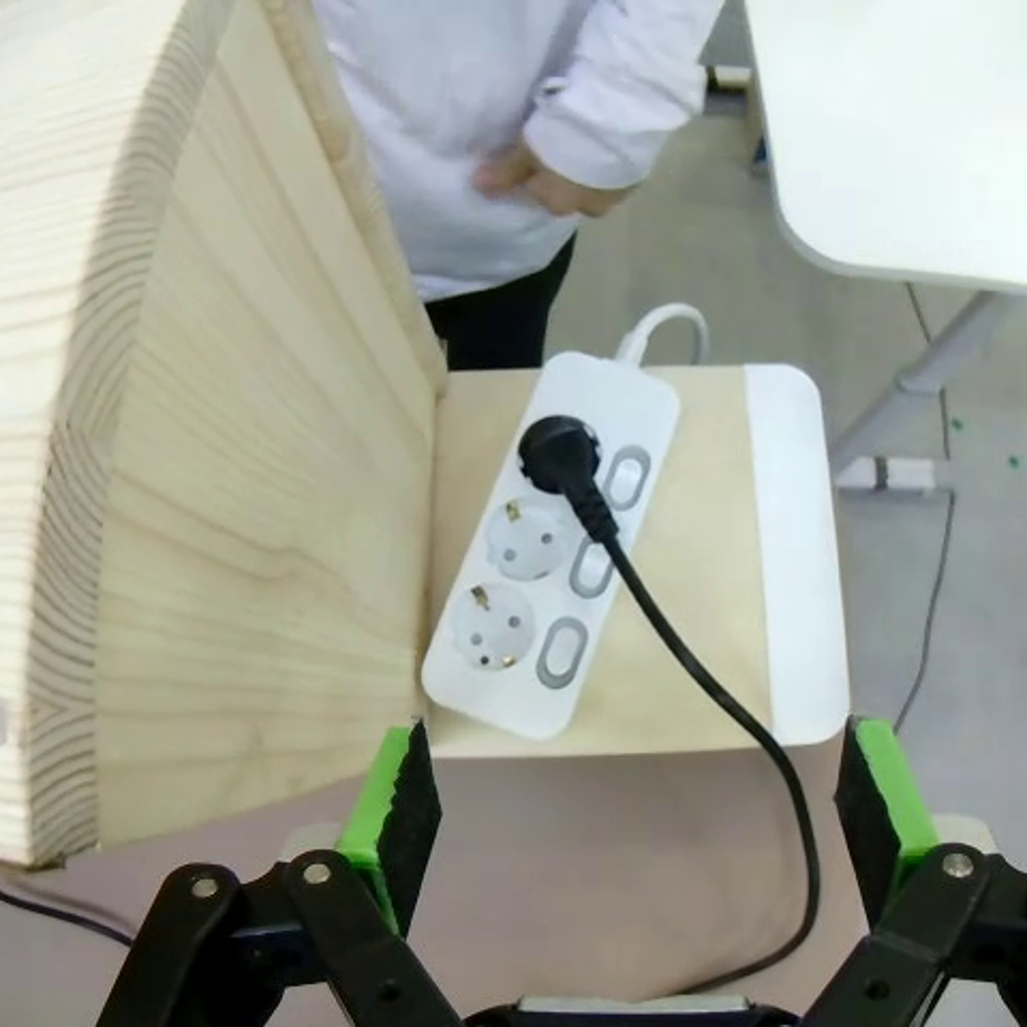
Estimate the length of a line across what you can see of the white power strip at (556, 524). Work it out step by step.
Real size ≈ 17.8 cm
Edges: (486, 722), (615, 362)
Size in the image = √((615 − 486)² + (722 − 362)²) = 382 px
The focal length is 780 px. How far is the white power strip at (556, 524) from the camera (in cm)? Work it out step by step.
Distance = focal length × real size / size in the image = 780 × 17.8 / 382 = 36.3 cm
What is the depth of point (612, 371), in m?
0.367
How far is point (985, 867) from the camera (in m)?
0.089
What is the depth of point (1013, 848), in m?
1.258
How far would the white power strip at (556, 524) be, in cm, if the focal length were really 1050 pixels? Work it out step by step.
Distance = focal length × real size / size in the image = 1050 × 17.8 / 382 = 48.9 cm
